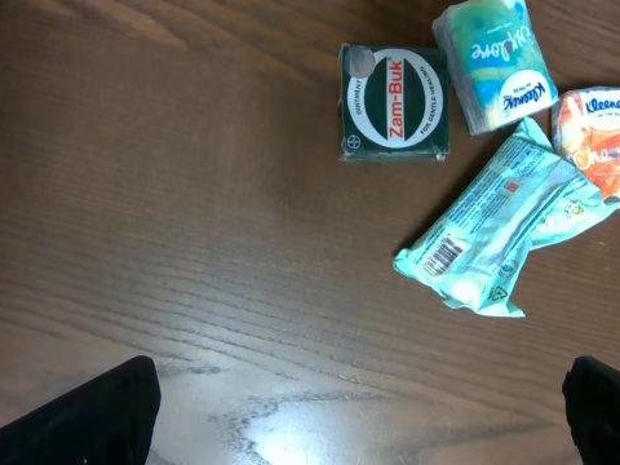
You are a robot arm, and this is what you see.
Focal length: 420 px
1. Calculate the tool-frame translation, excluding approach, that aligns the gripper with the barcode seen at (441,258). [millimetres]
Right by 47 millimetres; down by 49 millimetres.
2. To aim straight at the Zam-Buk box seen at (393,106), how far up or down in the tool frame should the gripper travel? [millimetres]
Up by 32 millimetres.
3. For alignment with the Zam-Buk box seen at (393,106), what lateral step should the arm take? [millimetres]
Right by 19 millimetres.
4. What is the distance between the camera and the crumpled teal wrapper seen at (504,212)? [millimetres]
243 millimetres.
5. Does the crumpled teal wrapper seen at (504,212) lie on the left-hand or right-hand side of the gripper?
Right.
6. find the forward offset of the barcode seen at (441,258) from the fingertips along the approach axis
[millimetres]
143 millimetres.
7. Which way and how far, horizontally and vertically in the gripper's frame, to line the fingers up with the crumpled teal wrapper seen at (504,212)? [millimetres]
Right by 84 millimetres; down by 24 millimetres.
